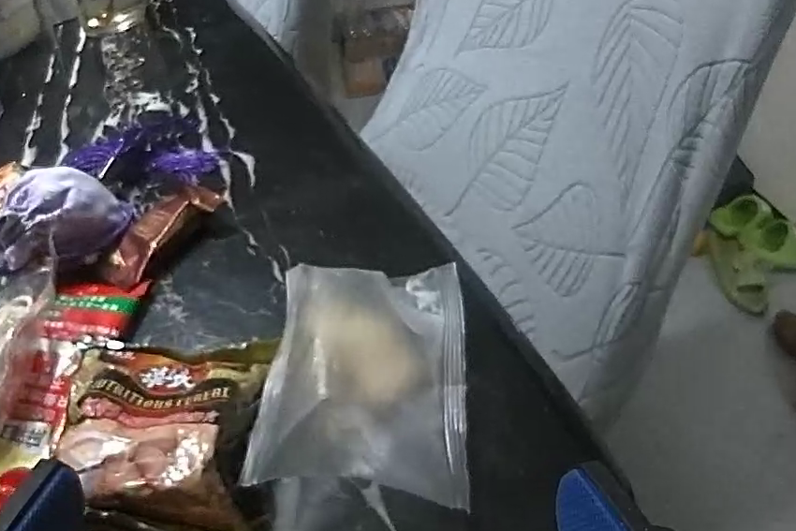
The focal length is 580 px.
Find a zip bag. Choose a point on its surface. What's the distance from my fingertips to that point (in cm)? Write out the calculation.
Where the fingertips would meet: pixel (325, 452), depth ≈ 12.9 cm
Zip bag: pixel (370, 376), depth ≈ 18.5 cm
Ahead = object depth - fingertip depth = 18.5 - 12.9 = 5.6 cm
Right of the fingertips ≈ 1.5 cm
Down from the fingertips ≈ -1.0 cm
Total distance = √(ahead² + right² + down²) = √(5.6² + 1.5² + (-1.0)²) = 5.9 cm
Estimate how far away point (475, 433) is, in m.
0.190
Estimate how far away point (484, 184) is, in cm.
51.7
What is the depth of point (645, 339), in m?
0.433
